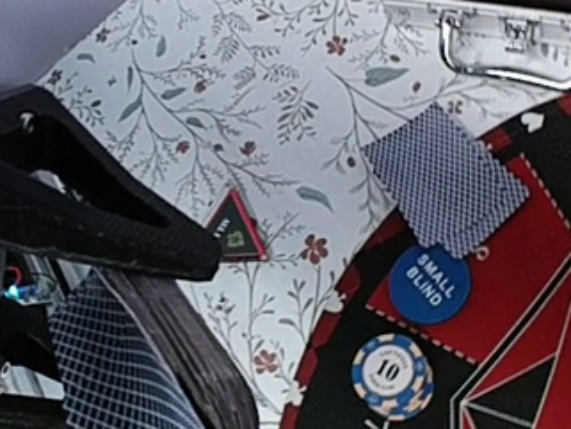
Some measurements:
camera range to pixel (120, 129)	49.7 centimeters.
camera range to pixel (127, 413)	13.4 centimeters.
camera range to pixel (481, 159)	36.4 centimeters.
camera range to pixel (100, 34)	56.3 centimeters.
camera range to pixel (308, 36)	46.3 centimeters.
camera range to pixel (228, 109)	46.0 centimeters.
